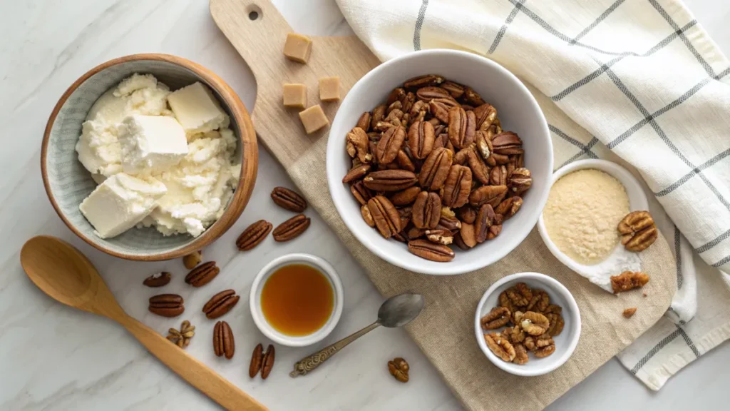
### How long is the spoon with decorative handle at (386, 318)? Give it in centimetres. Just the number.
13.5

### dist the white bowl of pecans at (438, 162) to the spoon with decorative handle at (386, 318)? Give it in centimetres. Just the number.
15.9

### Set the gripper width for the white bowl of pecans at (438, 162): how wide is it? Give it in centimetres. Just the number.
17.7

### Is the spoon with decorative handle at (386, 318) or the white bowl of pecans at (438, 162) the nearer one?
white bowl of pecans

